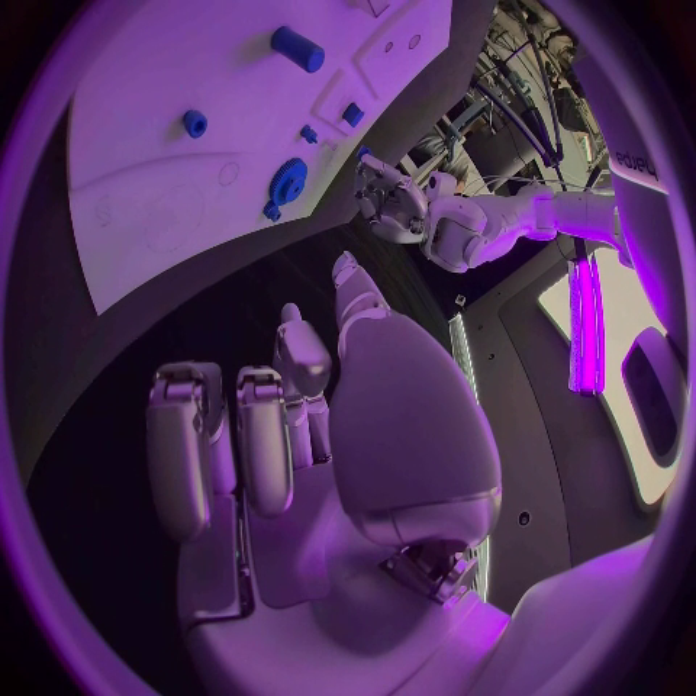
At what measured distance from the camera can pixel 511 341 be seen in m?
1.534

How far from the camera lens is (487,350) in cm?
171.4

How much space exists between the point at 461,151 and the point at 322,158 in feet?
5.271

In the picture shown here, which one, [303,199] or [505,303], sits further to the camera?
[505,303]

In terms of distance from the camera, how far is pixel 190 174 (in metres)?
0.107

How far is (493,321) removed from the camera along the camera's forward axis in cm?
186.7

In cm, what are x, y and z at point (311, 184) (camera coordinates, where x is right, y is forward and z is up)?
(-5.5, 29.0, 22.6)

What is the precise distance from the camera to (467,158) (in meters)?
1.107

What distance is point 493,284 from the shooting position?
2.188 metres

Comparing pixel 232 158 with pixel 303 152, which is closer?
pixel 232 158

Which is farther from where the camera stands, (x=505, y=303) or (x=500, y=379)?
(x=505, y=303)

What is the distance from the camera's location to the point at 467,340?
2043 millimetres

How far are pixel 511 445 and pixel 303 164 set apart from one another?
1.698m

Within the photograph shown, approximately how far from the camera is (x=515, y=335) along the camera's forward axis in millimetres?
1521

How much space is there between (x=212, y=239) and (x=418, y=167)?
1.744m

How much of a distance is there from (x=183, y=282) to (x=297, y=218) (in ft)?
0.780

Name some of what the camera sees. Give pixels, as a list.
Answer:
- dark table (87,435)

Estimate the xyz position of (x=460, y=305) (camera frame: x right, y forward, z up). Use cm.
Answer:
(162.6, 239.5, 47.9)
